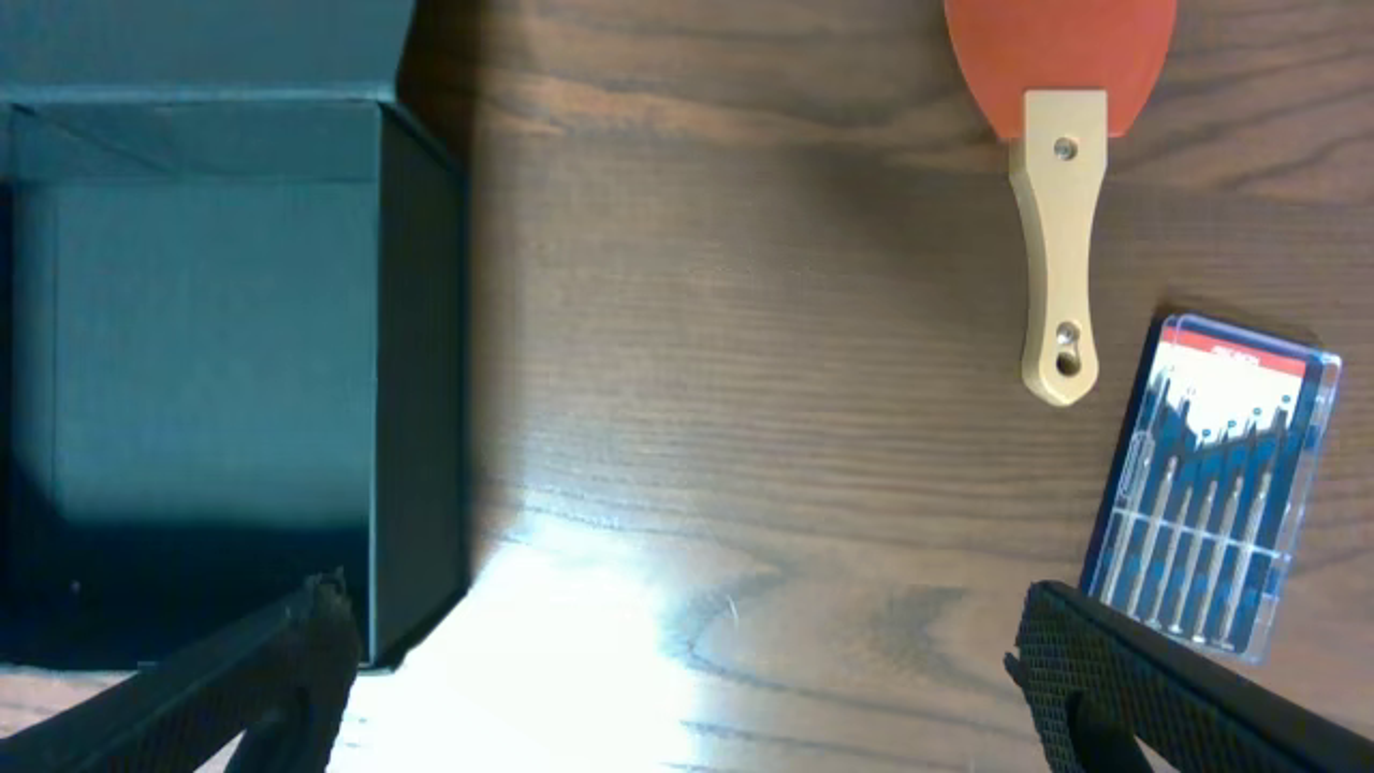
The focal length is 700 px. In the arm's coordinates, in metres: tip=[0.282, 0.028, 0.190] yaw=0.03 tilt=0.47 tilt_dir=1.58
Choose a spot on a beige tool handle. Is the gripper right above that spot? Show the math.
Beige tool handle: pixel (1061, 147)
Spot straight below the gripper: (678, 485)
Gap right in the image ≈ 0.156 m
Gap up in the image ≈ 0.139 m
Image right, in the arm's axes = (cos(yaw), sin(yaw)) = (cos(0.03), sin(0.03)) = (1.000, 0.030)
Image up, in the arm's axes = (-sin(yaw), cos(yaw)) = (-0.030, 1.000)
Move = gap right × image right + gap up × image up = 0.156 × (1.000, 0.030) + 0.139 × (-0.030, 1.000) = (0.152, 0.144) m
Target = tip + move = (0.282, 0.028) + (0.152, 0.144) = (0.434, 0.172) m
Distance to move = √(0.152² + 0.144²) = 0.209 m
Lined up (within 0.02 m)? 0.209 ≥ 0.02, so no
